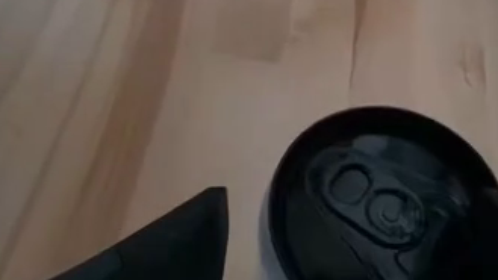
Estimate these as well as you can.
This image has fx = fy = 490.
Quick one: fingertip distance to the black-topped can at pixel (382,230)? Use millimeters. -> 5 millimeters.
